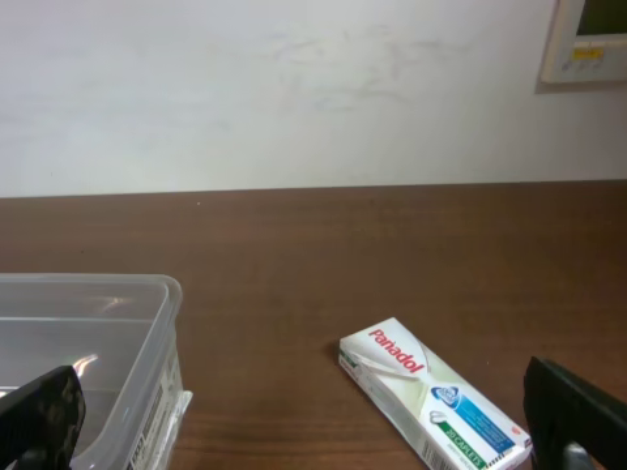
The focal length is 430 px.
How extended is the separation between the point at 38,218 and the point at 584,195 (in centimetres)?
74.5

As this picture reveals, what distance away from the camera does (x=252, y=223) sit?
0.53 m

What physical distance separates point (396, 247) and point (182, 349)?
0.26m

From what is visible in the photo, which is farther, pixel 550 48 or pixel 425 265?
pixel 550 48

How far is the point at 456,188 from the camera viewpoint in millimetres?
622

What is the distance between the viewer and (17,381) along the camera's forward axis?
0.983 feet

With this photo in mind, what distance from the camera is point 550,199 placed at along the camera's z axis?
0.59m

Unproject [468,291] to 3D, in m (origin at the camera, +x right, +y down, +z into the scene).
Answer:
(0.146, 0.054, 0.410)

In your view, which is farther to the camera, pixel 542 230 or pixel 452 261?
pixel 542 230

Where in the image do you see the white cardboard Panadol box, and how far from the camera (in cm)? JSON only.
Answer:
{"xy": [434, 400], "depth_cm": 26.2}

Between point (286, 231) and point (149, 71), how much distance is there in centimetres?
27.7

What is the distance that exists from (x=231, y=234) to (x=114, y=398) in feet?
0.82

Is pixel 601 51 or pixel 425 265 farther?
pixel 601 51

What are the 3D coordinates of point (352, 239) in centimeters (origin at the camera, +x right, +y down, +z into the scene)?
(4.4, 0.5, 49.5)

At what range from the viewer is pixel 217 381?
1.023ft

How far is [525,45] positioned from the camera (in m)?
0.55

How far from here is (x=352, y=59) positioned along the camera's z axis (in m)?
0.54

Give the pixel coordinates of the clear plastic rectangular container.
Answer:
(28, 341)

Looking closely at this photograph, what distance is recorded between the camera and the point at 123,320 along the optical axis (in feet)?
0.86
